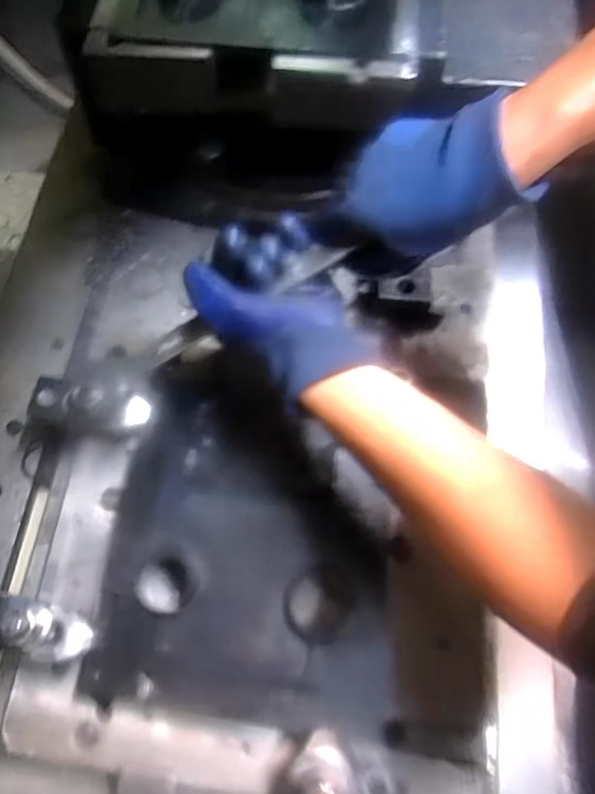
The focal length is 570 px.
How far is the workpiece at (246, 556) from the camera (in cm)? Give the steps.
Endpoints: (234, 354), (234, 717)
Real size ≈ 28.8 cm
Apparent size = 717 - 354 = 363 px
Depth = focal length · real size / apparent size = 570 · 28.8 / 363 = 45.2 cm
